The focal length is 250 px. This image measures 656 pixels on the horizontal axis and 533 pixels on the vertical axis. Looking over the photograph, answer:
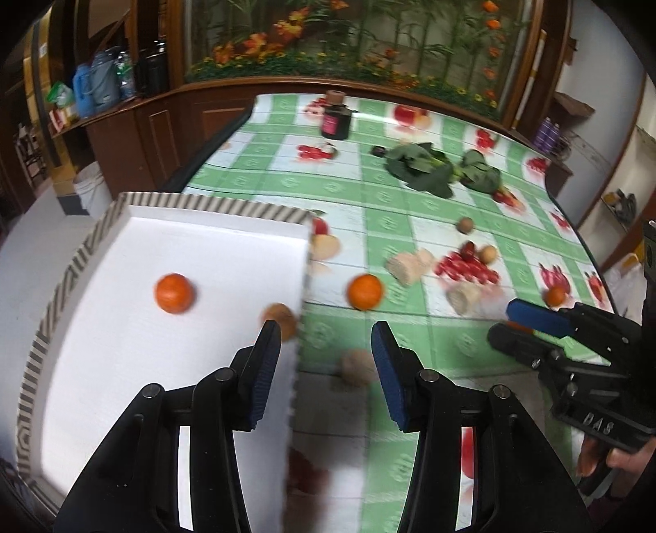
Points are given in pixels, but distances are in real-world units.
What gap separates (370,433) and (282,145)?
1.362 ft

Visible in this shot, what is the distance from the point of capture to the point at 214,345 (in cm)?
17.1

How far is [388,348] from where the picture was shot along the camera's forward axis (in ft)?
0.308

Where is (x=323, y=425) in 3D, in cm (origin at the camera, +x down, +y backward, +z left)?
(10.8, -14.9, 0.1)

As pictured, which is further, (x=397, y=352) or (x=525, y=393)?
(x=525, y=393)

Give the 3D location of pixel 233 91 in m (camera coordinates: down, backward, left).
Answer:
(-0.837, -0.929, 0.437)

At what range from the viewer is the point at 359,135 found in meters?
0.453

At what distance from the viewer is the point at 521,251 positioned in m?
0.293

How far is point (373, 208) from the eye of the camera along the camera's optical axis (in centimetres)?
30.0

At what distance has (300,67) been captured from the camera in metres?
0.908

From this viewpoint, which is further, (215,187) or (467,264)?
(215,187)

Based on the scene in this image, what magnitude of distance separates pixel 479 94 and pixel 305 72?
3.060 feet

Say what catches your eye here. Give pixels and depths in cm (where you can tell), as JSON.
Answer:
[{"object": "pink label", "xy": [329, 124], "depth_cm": 40.3}, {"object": "brown fruit", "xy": [282, 320]}, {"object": "orange", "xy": [365, 291], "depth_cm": 19.9}]

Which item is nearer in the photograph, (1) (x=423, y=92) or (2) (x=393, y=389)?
(2) (x=393, y=389)

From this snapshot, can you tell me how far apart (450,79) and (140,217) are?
4.752 ft

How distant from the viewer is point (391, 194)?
0.325 metres

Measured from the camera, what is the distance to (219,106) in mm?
986

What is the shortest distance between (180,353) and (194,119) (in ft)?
4.344
